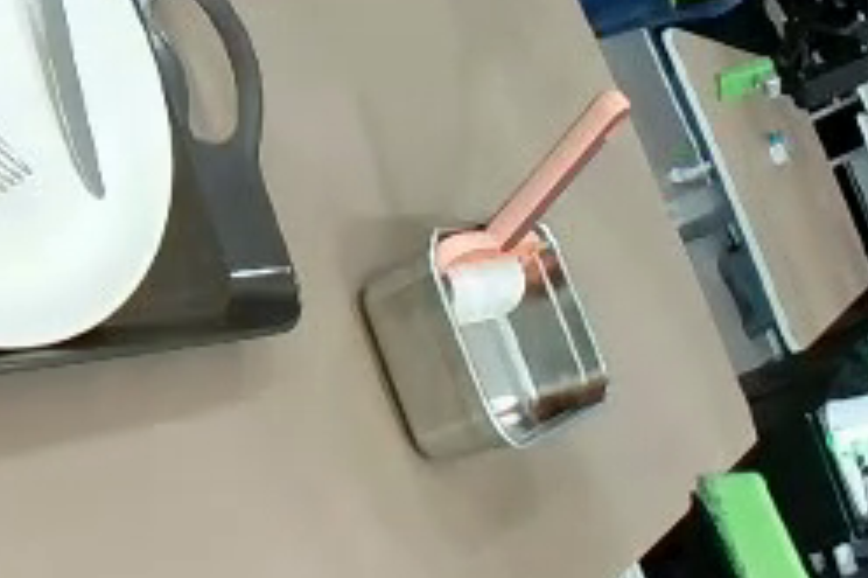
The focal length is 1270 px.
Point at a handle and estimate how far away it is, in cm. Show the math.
Location: (607, 110)
Endpoints: (494, 243), (621, 94)
Size in the image = √((621 - 494)² + (243 - 94)²) = 196 px
Physical size ≈ 10.8 cm
Depth = focal length · physical size / size in the image = 1270 · 10.8 / 196 = 70.0 cm
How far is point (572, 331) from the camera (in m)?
0.794
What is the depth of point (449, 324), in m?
0.641
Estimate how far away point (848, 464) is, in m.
1.991
